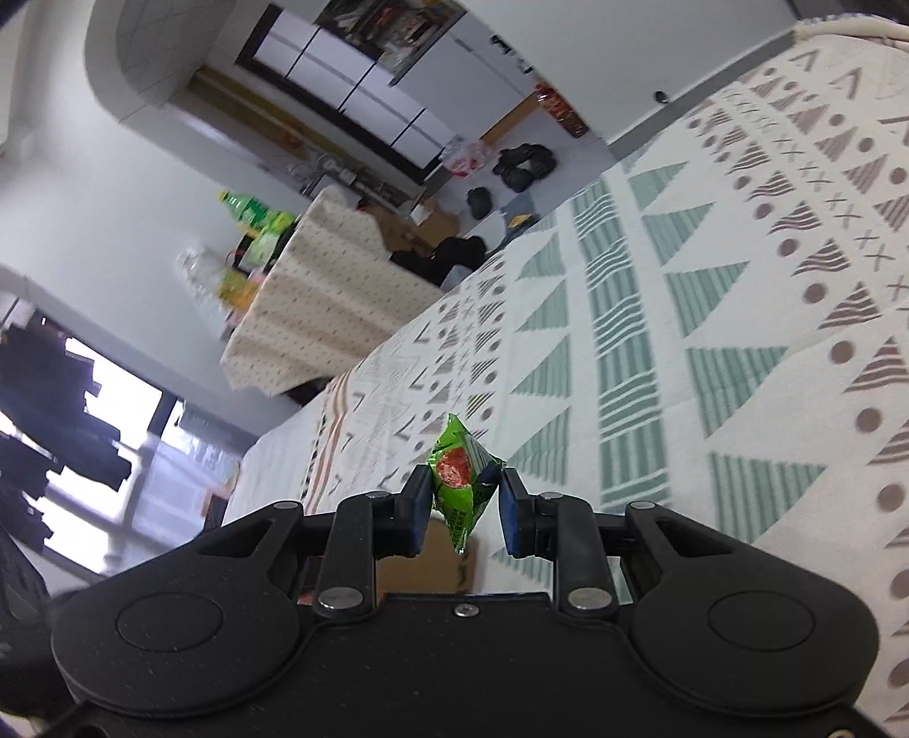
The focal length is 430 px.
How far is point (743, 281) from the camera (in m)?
0.253
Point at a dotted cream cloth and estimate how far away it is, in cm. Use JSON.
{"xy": [333, 298], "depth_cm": 89.8}
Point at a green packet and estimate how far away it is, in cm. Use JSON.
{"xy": [465, 470], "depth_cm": 12.8}
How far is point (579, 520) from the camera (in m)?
0.085
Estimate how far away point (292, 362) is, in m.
0.970
